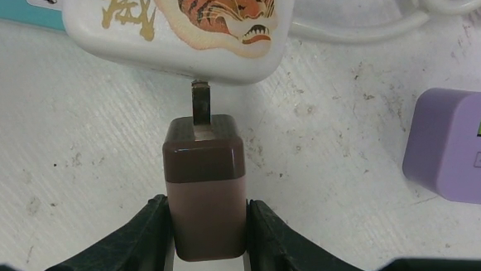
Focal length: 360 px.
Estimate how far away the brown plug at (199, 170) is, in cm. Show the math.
Real size: about 2.6 cm
Edges: (165, 173), (244, 167)
Size in pixels = sqrt((244 - 165)^2 + (173 - 167)^2) = 79 px
Depth = focal length * real size / size in pixels = 360 * 2.6 / 79 = 11.8 cm
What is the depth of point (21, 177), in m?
0.193
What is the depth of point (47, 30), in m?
0.175
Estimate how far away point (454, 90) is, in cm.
16.3
